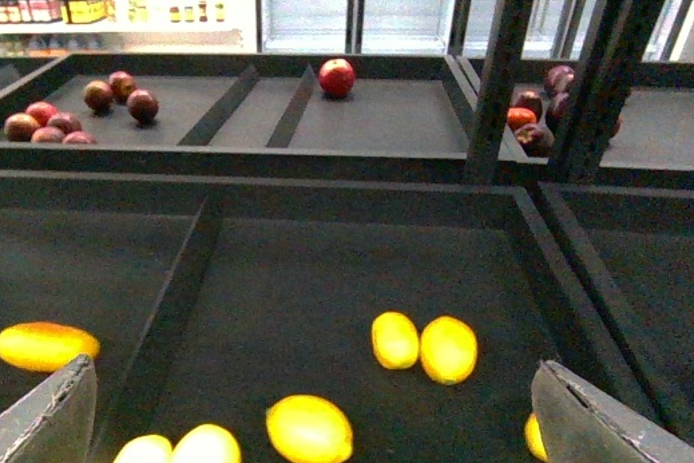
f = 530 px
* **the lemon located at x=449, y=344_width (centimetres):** 6.4
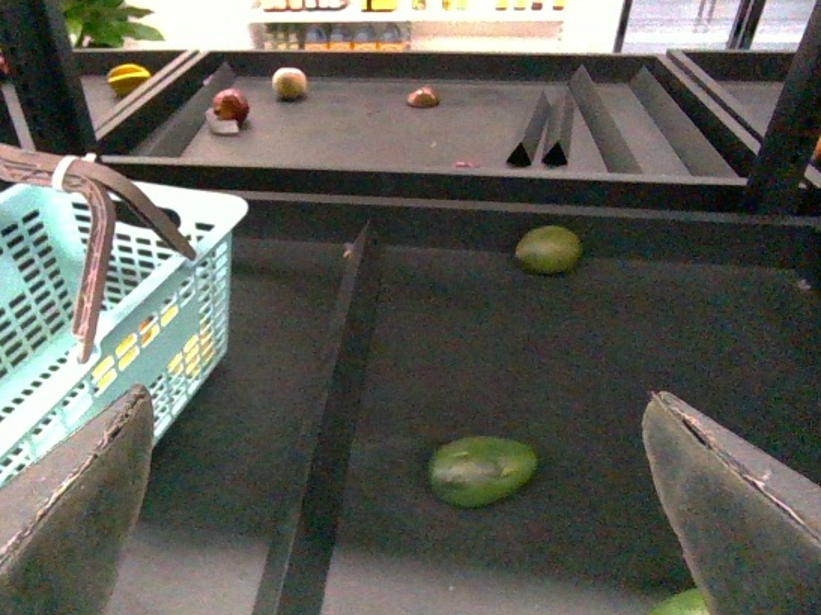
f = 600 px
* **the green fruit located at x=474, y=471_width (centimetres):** 5.9
